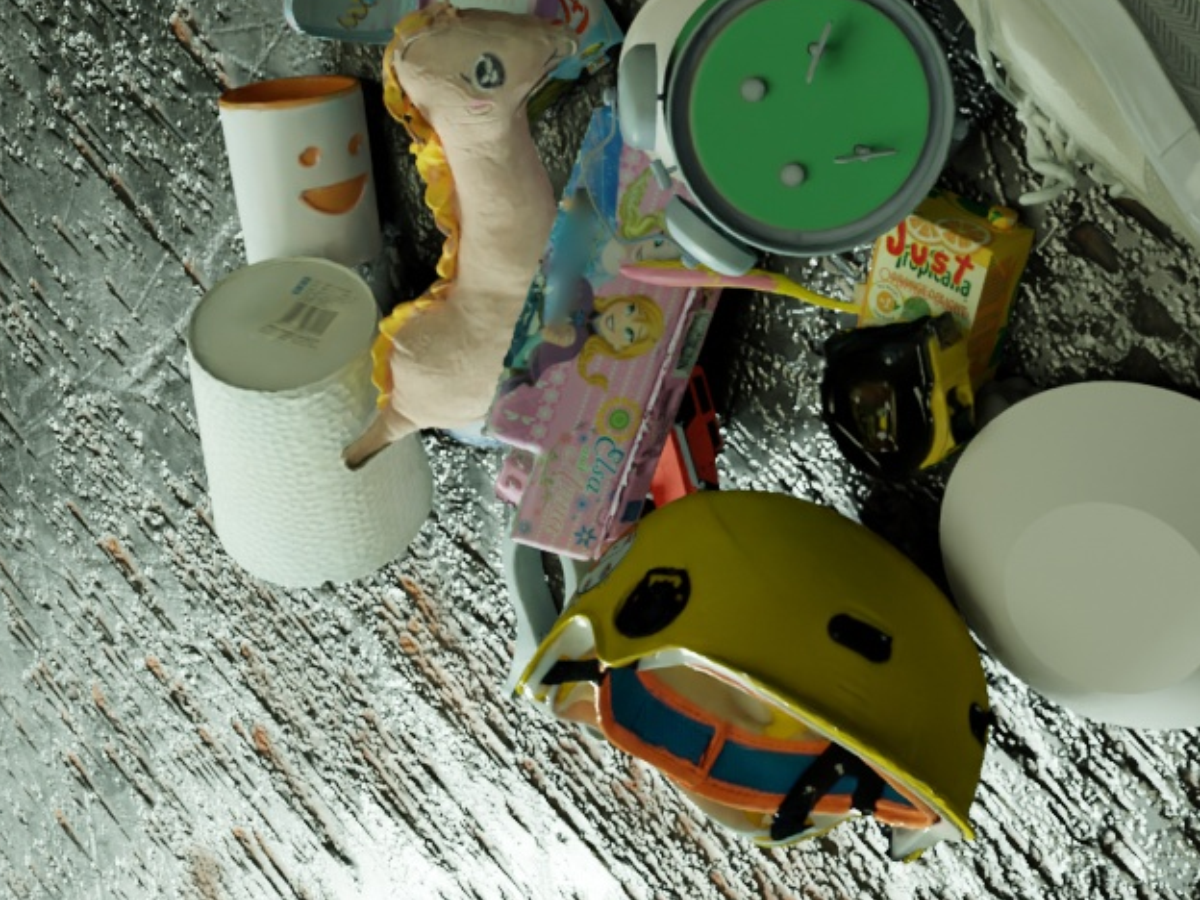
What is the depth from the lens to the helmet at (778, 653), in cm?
84.8
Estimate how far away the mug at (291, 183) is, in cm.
105.0
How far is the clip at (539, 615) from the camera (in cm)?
106.8
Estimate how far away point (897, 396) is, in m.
0.78
